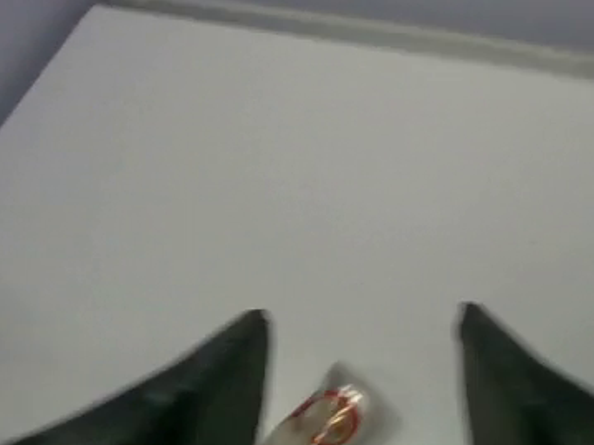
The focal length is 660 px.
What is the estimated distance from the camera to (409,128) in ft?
2.12

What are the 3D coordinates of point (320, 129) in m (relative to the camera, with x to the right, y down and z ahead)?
(0.025, -0.095, 0.678)

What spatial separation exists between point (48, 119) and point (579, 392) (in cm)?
79.5

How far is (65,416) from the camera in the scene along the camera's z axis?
1.946ft

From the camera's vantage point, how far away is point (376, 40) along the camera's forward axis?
72.6 cm

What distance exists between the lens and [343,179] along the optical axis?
63.8 centimetres

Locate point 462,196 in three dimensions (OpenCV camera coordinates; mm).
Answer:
(153, -24, 591)

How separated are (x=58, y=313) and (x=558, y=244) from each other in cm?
46.8

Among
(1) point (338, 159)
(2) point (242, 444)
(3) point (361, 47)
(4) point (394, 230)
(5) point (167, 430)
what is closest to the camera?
(5) point (167, 430)

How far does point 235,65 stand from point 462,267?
1.202 ft

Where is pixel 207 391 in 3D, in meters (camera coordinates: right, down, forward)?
(-0.013, 0.025, 0.099)

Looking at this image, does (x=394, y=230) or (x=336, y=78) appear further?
(x=336, y=78)

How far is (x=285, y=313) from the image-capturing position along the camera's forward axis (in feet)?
1.91

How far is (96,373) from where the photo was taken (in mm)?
607

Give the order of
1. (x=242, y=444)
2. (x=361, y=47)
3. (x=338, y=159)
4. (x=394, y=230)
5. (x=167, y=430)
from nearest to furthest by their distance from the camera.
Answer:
(x=167, y=430) → (x=242, y=444) → (x=394, y=230) → (x=338, y=159) → (x=361, y=47)

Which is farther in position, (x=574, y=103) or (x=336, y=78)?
(x=336, y=78)

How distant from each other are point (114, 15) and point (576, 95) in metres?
0.58

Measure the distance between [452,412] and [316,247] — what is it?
0.20 m

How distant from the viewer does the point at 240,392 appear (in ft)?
0.39

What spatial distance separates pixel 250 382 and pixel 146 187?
0.60 metres

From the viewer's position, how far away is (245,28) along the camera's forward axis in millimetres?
789

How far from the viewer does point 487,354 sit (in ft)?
0.35

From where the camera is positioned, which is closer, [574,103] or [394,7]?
[574,103]
